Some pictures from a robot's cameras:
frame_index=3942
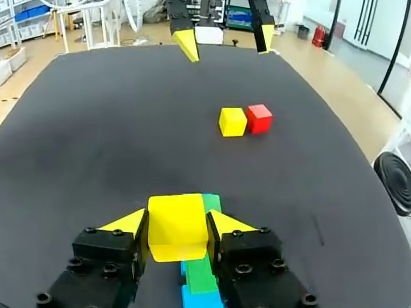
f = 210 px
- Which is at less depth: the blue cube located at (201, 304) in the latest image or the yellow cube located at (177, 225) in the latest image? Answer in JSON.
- {"answer": "yellow cube"}
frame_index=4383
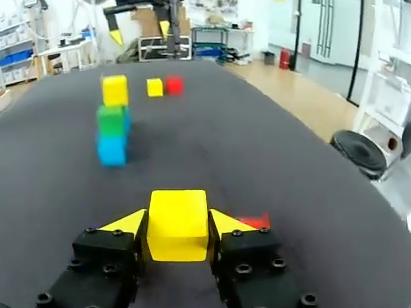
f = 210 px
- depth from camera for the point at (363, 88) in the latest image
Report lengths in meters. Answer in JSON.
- {"answer_m": 2.59}
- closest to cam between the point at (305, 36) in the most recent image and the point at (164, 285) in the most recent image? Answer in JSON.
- {"answer": "point at (164, 285) in the most recent image"}
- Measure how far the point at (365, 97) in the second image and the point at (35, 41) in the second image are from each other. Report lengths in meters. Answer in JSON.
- {"answer_m": 4.95}
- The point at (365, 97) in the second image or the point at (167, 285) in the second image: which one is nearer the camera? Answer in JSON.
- {"answer": "point at (167, 285) in the second image"}
